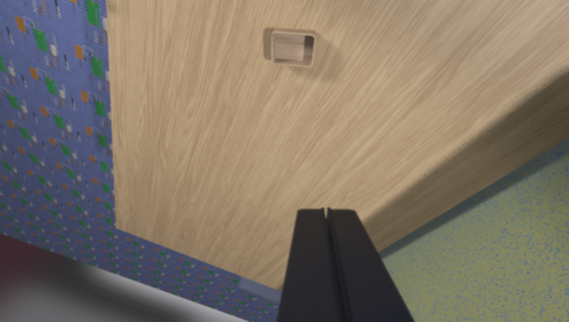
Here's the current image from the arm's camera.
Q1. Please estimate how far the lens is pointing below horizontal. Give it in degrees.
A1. 48 degrees.

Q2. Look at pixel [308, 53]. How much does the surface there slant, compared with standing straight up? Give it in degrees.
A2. 90 degrees.

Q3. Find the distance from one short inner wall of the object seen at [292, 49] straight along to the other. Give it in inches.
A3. 2.4 in.

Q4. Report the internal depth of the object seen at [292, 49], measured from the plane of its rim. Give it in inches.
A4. 0.8 in.

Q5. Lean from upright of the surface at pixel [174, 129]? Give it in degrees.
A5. 90 degrees.

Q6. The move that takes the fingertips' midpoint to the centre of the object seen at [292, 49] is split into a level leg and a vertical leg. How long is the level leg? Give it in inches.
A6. 3.3 in.

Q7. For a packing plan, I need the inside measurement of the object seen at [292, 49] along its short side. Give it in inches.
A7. 1.7 in.

